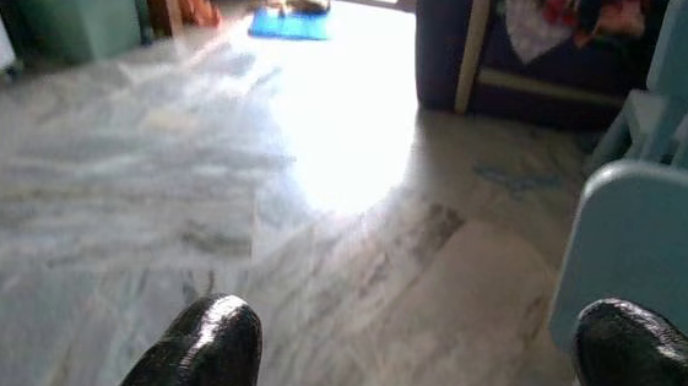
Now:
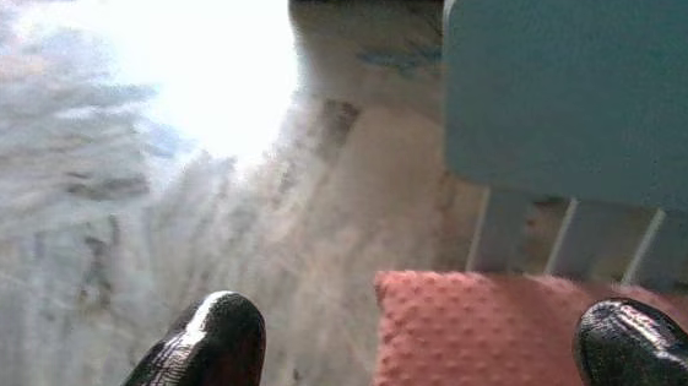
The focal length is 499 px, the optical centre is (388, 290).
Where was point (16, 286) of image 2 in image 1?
[112, 315]
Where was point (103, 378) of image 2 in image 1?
out of view
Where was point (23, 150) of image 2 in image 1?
[157, 193]
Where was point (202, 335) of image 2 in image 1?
on the gripper
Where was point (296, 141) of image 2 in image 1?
[396, 237]
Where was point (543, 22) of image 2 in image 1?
[687, 228]
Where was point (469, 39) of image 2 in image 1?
[603, 226]
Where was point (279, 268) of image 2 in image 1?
[349, 360]
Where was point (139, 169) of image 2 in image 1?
[248, 232]
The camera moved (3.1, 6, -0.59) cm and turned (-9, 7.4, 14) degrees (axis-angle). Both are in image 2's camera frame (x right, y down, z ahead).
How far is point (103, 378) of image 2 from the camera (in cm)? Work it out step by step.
Match in image 1: out of view, so can't triangulate
Depth ≈ 86.9 cm
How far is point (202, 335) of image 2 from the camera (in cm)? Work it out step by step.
Match in image 1: it moves with the camera, so can't triangulate
Depth ≈ 8.1 cm
